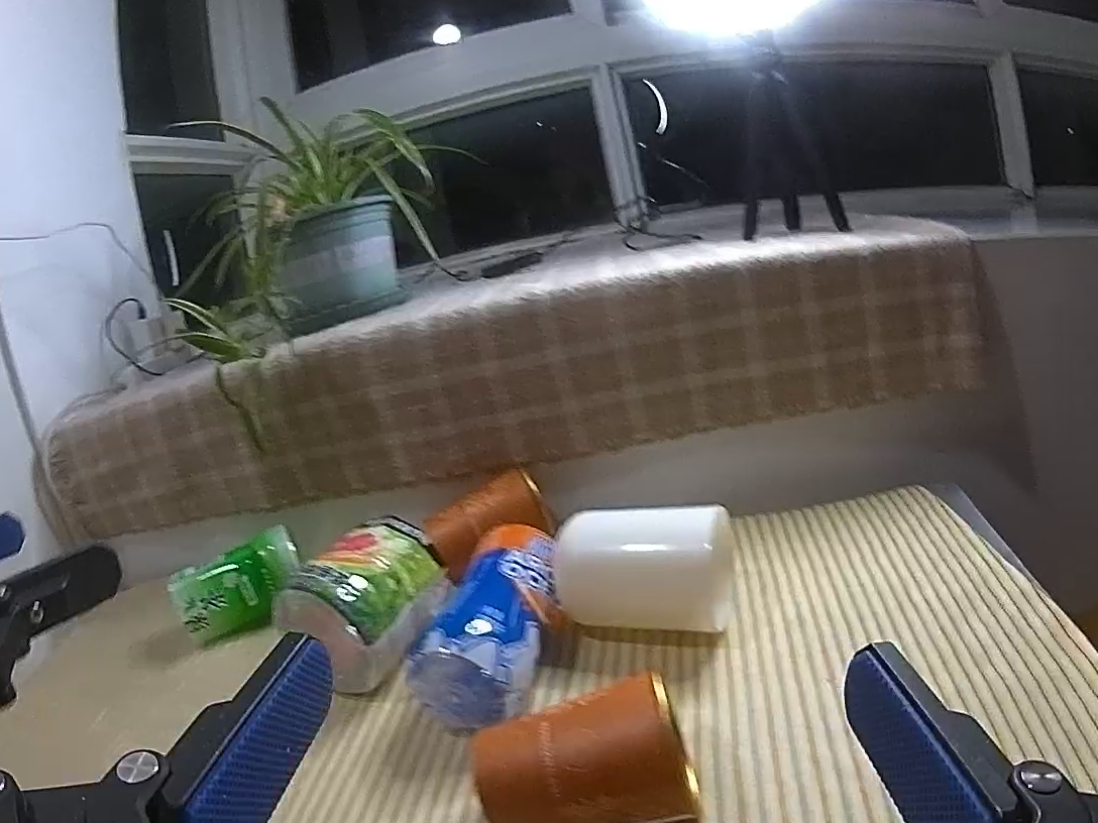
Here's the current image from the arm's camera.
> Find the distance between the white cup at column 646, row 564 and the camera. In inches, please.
14 inches from the camera.
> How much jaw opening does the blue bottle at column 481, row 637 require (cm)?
roughly 6 centimetres
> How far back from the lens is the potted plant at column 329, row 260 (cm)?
Roughly 56 centimetres.
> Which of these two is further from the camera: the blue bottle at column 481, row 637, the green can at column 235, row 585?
It would be the green can.
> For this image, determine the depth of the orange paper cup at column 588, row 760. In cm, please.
22 centimetres or so.
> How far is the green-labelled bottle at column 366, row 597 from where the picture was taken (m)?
I'd estimate 0.35 metres.
